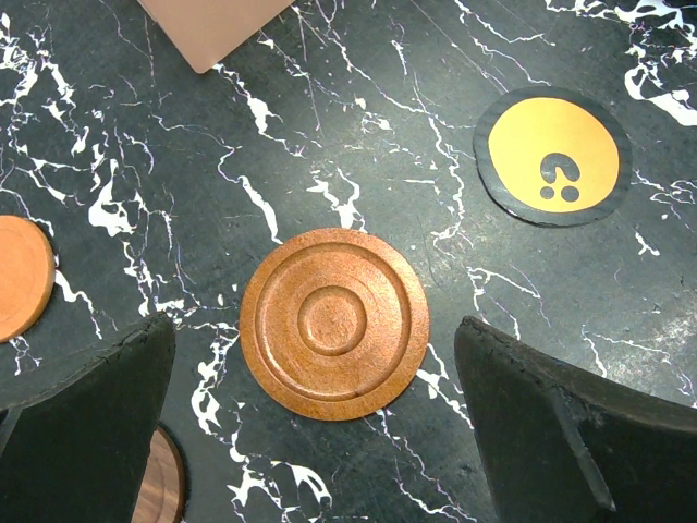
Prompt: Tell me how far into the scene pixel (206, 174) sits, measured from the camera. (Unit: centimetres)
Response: The camera is 31.0 centimetres from pixel (206, 174).

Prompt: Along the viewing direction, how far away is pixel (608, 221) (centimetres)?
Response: 27.0 centimetres, roughly.

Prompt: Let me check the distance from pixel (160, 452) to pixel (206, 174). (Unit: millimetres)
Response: Roughly 176 millimetres.

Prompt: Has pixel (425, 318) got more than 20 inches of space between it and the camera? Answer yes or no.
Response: no

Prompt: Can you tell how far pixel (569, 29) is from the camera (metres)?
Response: 0.297 metres from the camera.

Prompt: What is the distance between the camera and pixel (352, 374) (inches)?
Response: About 10.3 inches from the camera.

